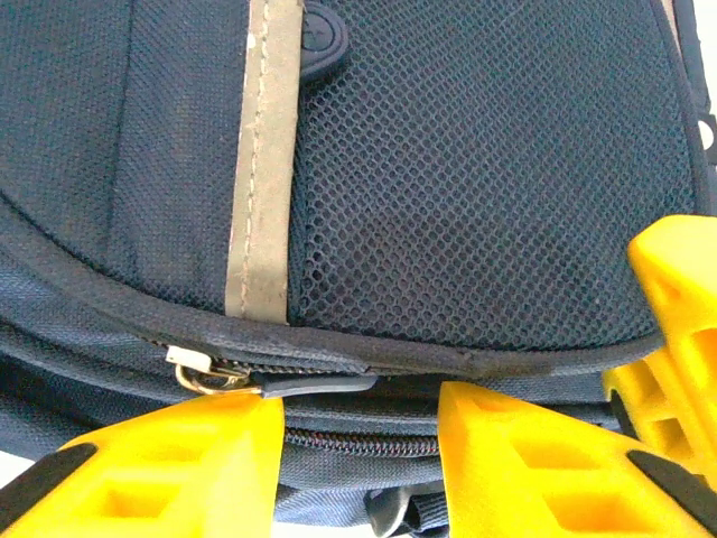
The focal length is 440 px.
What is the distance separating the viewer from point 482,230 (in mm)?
87

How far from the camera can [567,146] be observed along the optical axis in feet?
0.334

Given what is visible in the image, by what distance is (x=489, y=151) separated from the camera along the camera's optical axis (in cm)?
9.2

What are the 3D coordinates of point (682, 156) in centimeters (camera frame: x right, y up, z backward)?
(8.3, 2.8, -11.0)

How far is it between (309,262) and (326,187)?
14 mm

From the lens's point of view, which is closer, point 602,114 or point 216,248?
point 216,248

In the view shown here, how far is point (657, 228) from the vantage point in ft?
0.315

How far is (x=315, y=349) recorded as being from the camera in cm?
7.1

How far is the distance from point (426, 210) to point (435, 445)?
0.172 feet

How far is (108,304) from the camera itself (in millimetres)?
68

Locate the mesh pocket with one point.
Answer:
(471, 201)

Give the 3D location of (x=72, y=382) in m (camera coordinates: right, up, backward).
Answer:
(-0.057, -0.023, -0.087)

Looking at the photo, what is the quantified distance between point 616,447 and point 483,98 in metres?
0.073

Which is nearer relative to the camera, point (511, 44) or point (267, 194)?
point (267, 194)

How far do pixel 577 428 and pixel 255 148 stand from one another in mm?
72

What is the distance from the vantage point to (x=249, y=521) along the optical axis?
7.0 cm

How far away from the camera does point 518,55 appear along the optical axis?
0.105m
